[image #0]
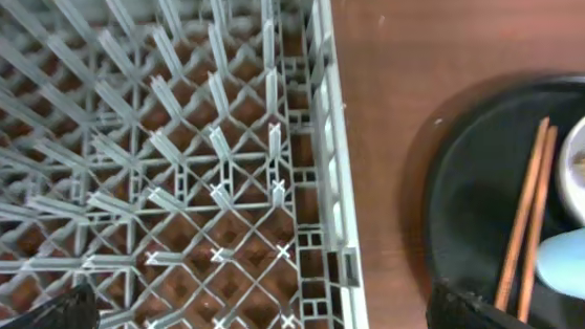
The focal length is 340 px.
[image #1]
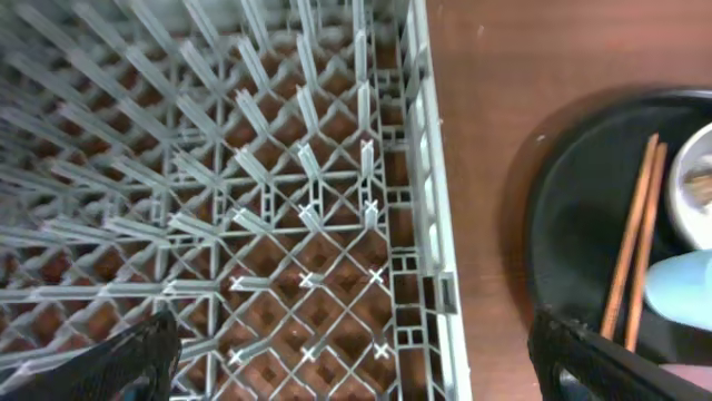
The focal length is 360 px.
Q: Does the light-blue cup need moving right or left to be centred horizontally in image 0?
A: Left
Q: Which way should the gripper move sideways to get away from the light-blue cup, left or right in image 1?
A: Left
